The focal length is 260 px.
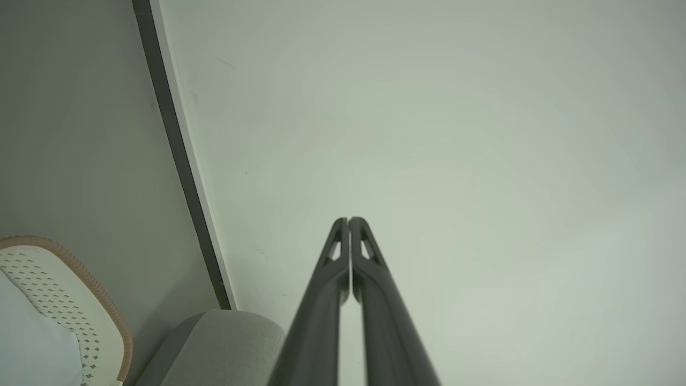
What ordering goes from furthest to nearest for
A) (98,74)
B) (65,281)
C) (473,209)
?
(473,209) → (98,74) → (65,281)

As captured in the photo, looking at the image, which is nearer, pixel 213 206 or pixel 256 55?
pixel 256 55

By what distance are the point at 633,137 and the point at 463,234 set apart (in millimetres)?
502

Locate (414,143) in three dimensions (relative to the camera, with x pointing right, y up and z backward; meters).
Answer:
(0.186, 0.163, -0.688)

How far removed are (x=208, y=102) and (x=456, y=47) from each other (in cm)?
61.2

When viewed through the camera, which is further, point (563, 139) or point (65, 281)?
point (563, 139)

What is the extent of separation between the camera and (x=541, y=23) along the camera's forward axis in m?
0.547

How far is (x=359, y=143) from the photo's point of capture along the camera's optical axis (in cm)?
69.5

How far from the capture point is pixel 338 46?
59.1 centimetres

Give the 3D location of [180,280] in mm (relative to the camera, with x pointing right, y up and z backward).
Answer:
(-493, -229, -778)

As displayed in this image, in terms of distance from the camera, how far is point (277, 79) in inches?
24.75

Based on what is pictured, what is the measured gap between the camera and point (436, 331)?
1.027m

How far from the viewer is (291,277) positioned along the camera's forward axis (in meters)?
0.928

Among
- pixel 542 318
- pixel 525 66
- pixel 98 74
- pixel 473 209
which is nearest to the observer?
pixel 98 74

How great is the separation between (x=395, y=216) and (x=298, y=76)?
0.469 meters

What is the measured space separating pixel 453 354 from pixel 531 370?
39.4 cm

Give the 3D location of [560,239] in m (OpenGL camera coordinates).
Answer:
(0.680, -0.109, -0.798)

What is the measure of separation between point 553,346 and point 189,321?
1363 mm

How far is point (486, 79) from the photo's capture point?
1.993 feet

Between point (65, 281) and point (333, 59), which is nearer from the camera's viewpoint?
point (65, 281)

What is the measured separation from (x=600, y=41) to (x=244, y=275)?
1.192 m

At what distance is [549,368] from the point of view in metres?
1.109

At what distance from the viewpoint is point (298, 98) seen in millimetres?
648
